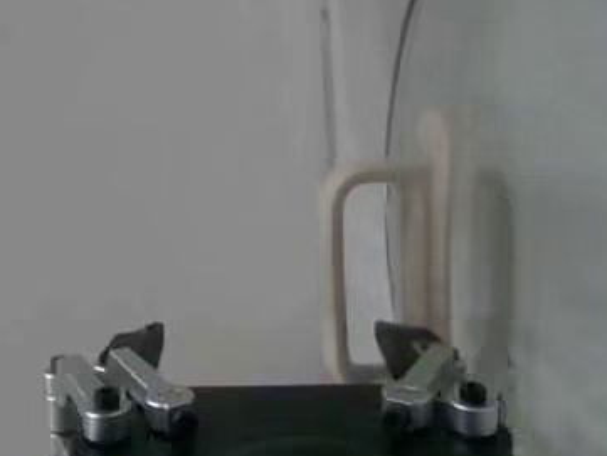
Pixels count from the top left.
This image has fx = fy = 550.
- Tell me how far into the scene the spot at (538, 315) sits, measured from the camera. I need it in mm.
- about 202 millimeters
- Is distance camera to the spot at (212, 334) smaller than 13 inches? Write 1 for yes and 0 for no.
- 0
